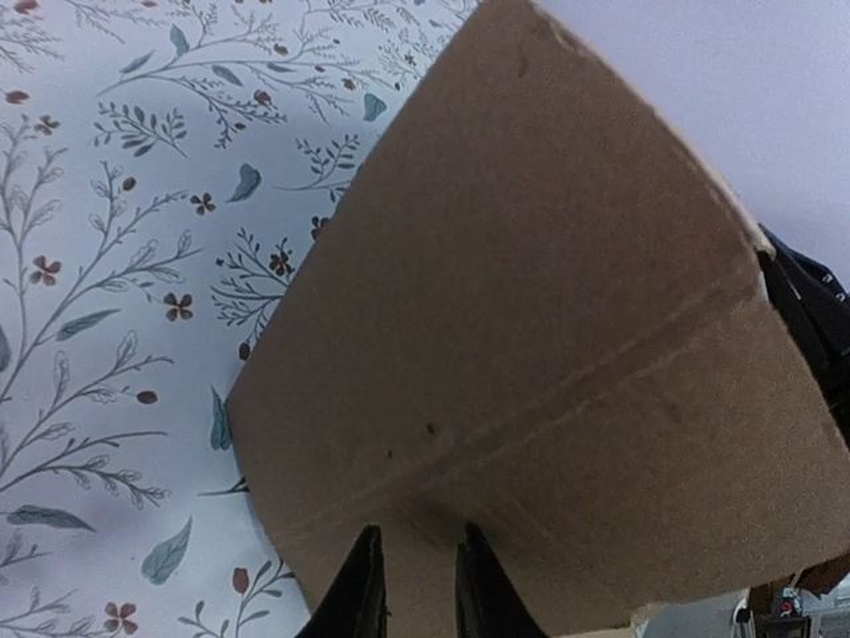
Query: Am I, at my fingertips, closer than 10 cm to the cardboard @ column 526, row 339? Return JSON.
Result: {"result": true}
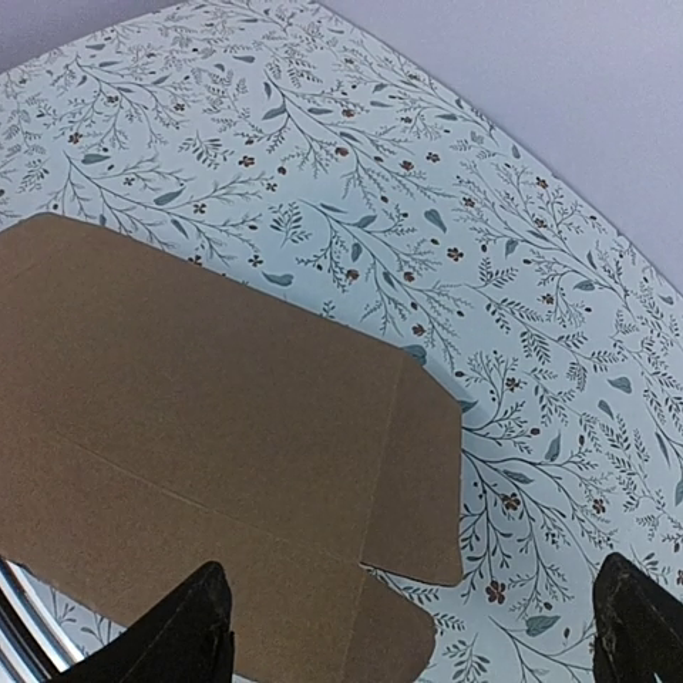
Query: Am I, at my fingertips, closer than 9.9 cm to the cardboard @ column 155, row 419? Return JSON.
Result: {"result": false}
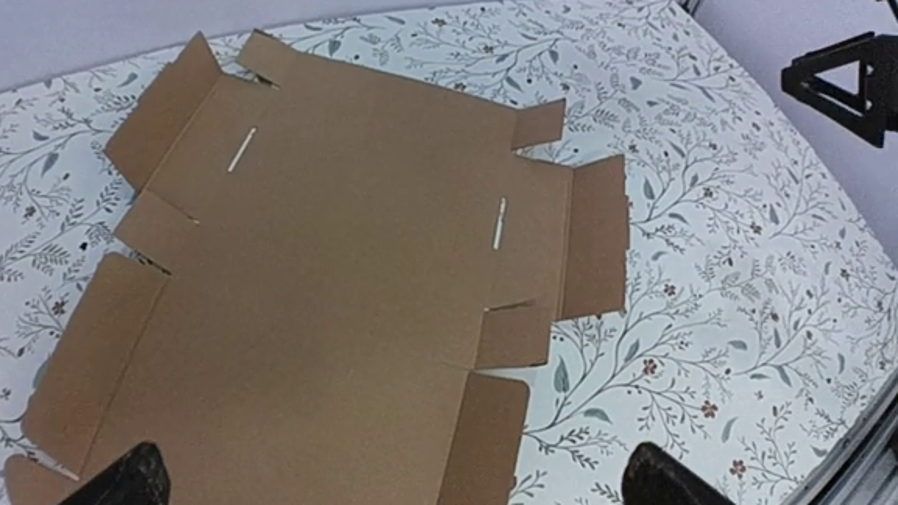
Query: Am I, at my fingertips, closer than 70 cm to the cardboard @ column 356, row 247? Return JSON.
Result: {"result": true}
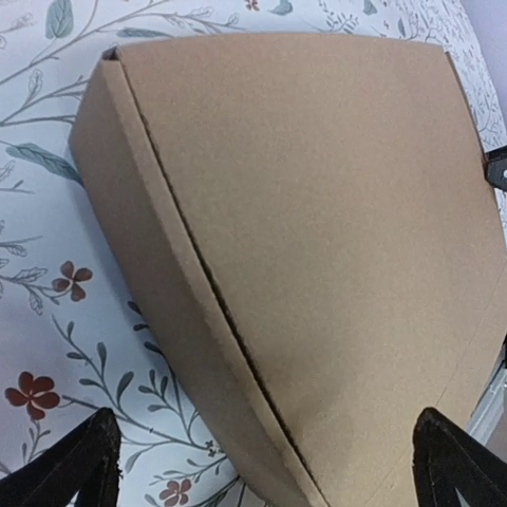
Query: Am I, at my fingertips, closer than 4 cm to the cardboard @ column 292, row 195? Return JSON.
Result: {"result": false}
